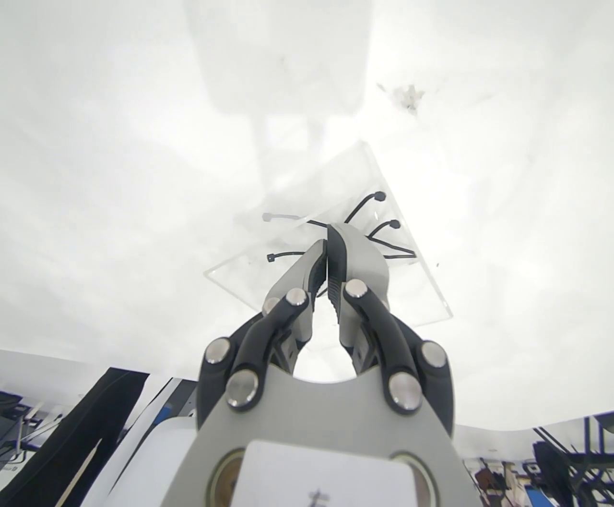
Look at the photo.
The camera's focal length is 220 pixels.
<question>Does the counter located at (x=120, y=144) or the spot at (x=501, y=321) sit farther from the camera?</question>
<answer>The spot at (x=501, y=321).</answer>
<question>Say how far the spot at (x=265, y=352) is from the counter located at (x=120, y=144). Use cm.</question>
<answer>12.6 cm.</answer>
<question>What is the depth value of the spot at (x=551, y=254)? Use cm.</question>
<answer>13.4 cm.</answer>
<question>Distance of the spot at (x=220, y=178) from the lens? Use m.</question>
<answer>0.117 m.</answer>
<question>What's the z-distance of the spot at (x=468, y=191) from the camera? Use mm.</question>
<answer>113 mm.</answer>
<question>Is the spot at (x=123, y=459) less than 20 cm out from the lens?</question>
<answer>No.</answer>
